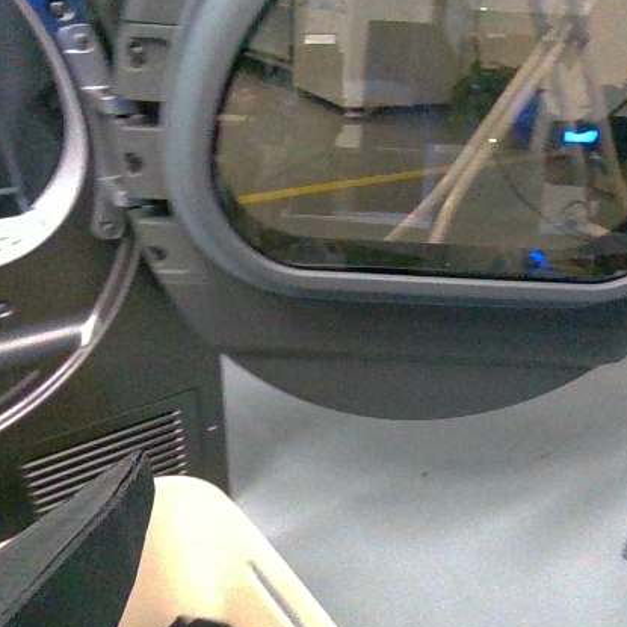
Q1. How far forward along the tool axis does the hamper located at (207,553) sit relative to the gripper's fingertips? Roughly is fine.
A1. 28 cm

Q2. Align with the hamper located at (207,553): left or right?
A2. left

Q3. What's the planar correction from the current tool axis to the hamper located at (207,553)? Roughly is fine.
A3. left: 12 cm and down: 32 cm

